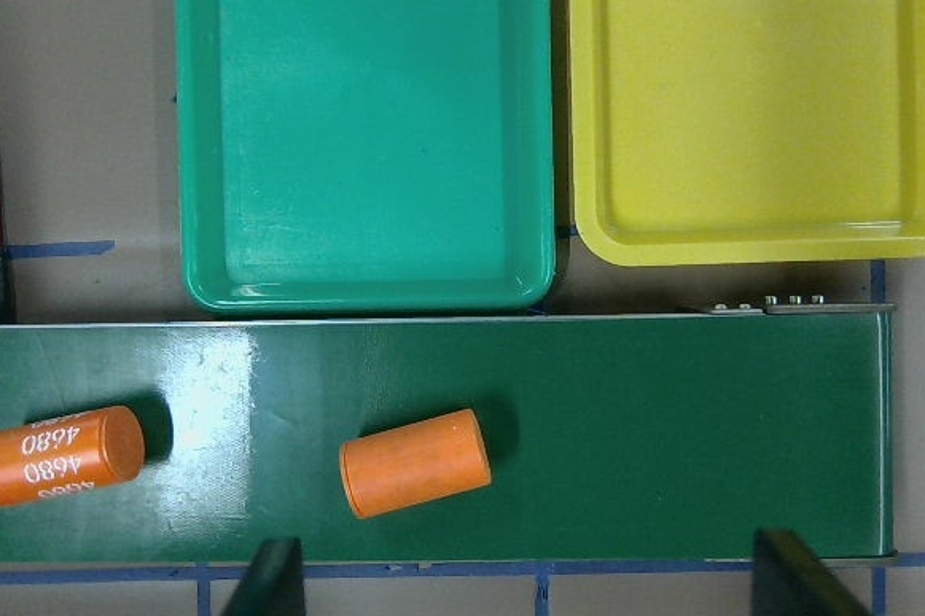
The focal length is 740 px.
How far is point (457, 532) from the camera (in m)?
0.460
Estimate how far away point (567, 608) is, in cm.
52.6
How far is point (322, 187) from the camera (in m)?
0.521
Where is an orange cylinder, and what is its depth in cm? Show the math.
Position in the image: (80, 451)
Opposite edges: (51, 419), (67, 493)
Size in the image = sqrt((67 - 51)**2 + (493 - 419)**2) = 76 px
Physical size ~ 4.6 cm
Distance from the camera = focal length * physical size / size in the image = 740 * 4.6 / 76 = 44.8 cm
